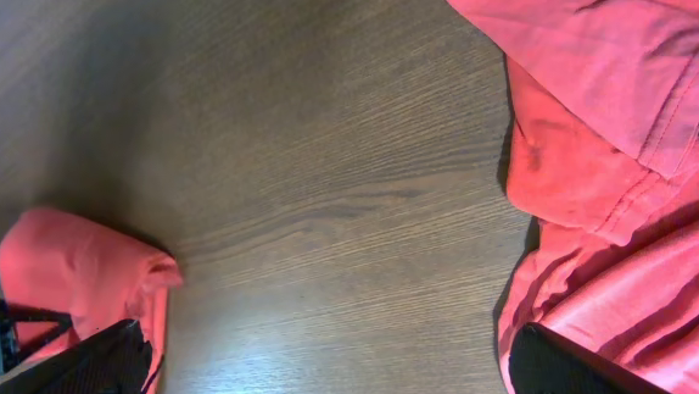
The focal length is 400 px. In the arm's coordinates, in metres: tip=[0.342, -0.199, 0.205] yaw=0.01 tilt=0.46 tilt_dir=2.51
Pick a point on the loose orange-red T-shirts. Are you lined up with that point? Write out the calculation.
Loose orange-red T-shirts: at (625, 161)
Where the gripper would land: (438, 201)
Offset right in the image ≈ 0.109 m
Offset up in the image ≈ 0.033 m
Image right, in the arm's axes = (cos(yaw), sin(yaw)) = (cos(0.01), sin(0.01)) = (1.000, 0.010)
Image up, in the arm's axes = (-sin(yaw), cos(yaw)) = (-0.010, 1.000)
Move = offset right · image right + offset up · image up = 0.109 · (1.000, 0.010) + 0.033 · (-0.010, 1.000) = (0.109, 0.034) m
New position = tip + move = (0.342, -0.199) + (0.109, 0.034) = (0.451, -0.165) m
Distance to move = √(0.109² + 0.034²) = 0.114 m
Lined up (within 0.02 m)? 0.114 ≥ 0.02, so no
